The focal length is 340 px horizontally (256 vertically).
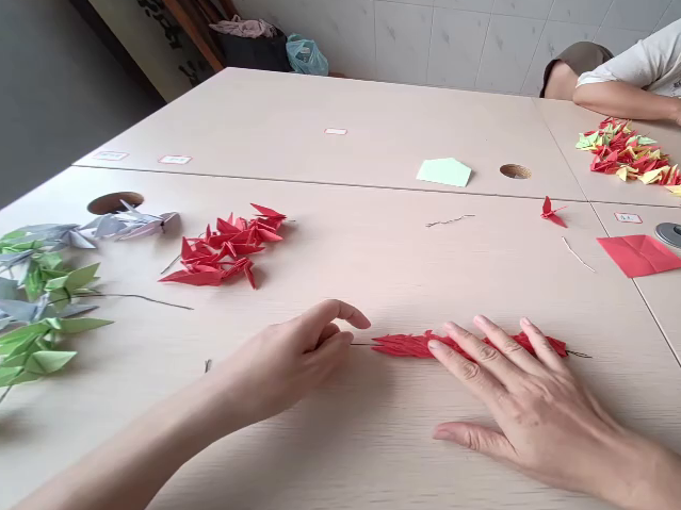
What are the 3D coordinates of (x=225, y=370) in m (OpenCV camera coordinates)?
(-0.064, 0.092, 0.240)

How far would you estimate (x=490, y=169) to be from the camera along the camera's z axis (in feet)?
1.63

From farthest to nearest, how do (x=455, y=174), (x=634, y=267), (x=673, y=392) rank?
(x=455, y=174) > (x=634, y=267) > (x=673, y=392)

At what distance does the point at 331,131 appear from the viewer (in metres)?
0.60

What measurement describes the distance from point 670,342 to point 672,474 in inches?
6.82

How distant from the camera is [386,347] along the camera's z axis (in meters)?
0.29

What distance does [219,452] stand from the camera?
0.27m

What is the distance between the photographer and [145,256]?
0.44 m

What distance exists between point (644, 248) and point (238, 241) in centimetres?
49.0

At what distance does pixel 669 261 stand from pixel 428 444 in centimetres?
38.3

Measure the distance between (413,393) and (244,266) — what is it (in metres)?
0.23

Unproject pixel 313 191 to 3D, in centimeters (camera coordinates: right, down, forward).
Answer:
(-3.1, -11.6, 48.5)

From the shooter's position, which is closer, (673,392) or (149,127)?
(673,392)

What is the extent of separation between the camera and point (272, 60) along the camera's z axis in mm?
1520

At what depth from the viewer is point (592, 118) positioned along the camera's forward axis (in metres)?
0.63

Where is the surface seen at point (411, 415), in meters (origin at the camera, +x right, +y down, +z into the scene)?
(0.057, 0.166, 0.266)

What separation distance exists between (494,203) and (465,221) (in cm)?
6.8

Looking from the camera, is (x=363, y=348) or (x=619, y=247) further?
(x=619, y=247)

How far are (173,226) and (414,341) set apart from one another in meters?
0.34

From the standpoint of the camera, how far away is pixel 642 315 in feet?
0.93

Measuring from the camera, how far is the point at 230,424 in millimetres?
221

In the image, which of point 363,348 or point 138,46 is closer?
point 363,348

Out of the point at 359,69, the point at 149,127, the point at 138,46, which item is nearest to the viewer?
the point at 149,127
